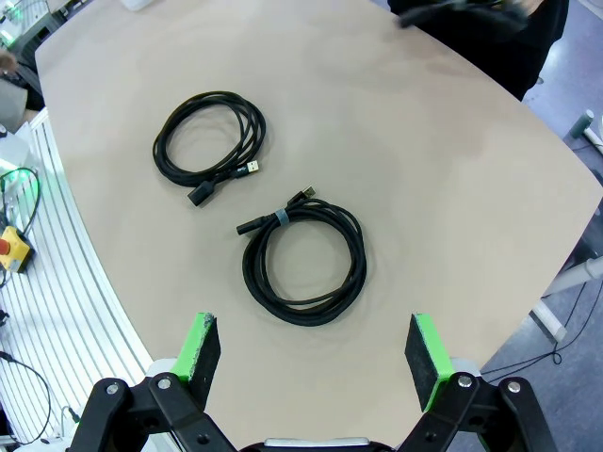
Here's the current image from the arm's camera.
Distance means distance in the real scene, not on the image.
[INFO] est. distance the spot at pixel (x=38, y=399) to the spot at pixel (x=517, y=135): 985 mm.
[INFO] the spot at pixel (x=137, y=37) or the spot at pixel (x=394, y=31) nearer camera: The spot at pixel (x=394, y=31).
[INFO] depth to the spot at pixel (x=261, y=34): 499 mm.
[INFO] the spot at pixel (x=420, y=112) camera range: 412 mm.
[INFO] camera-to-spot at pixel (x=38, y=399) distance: 494 mm.
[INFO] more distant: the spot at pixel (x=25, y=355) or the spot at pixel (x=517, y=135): The spot at pixel (x=25, y=355).
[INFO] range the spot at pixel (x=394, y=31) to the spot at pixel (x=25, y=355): 962 mm.
